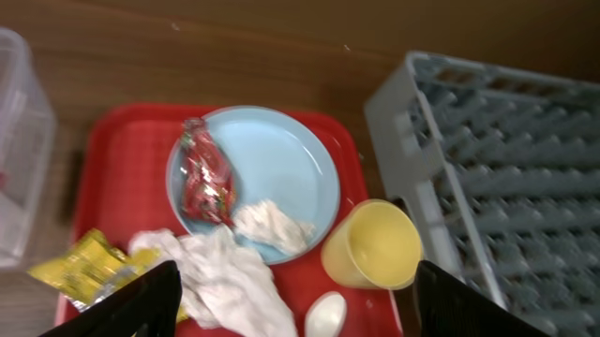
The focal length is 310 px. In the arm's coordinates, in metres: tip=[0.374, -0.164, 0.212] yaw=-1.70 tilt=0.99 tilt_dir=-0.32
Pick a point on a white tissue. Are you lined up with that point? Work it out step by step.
White tissue: at (232, 300)
Where the gripper would land if it went straight down: (231, 315)
Error right in the picture ≈ -0.002 m
Error up in the picture ≈ 0.012 m
Picture right, in the arm's axes = (cos(yaw), sin(yaw)) = (cos(-1.70), sin(-1.70)) = (-0.129, -0.992)
Picture up, in the arm's axes = (-sin(yaw), cos(yaw)) = (0.992, -0.129)
Move = error right * picture right + error up * picture up = -0.002 * (-0.129, -0.992) + 0.012 * (0.992, -0.129) = (0.012, 0.000) m
New position = tip + move = (0.374, -0.164) + (0.012, 0.000) = (0.386, -0.164) m
Distance to move = sqrt(0.012^2 + 0.000^2) = 0.012 m
Lined up (within 0.02 m)? 0.012 < 0.02, so yes
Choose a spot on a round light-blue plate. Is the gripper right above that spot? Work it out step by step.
Round light-blue plate: at (277, 155)
Where the gripper would land if it went straight down: (231, 315)
Error right in the picture ≈ 0.035 m
Error up in the picture ≈ 0.177 m
Picture right, in the arm's axes = (cos(yaw), sin(yaw)) = (cos(-1.70), sin(-1.70)) = (-0.129, -0.992)
Picture up, in the arm's axes = (-sin(yaw), cos(yaw)) = (0.992, -0.129)
Move = error right * picture right + error up * picture up = 0.035 * (-0.129, -0.992) + 0.177 * (0.992, -0.129) = (0.171, -0.058) m
New position = tip + move = (0.374, -0.164) + (0.171, -0.058) = (0.545, -0.222) m
Distance to move = sqrt(0.171^2 + (-0.058)^2) = 0.181 m
Lined up (within 0.02 m)? 0.181 >= 0.02, so no
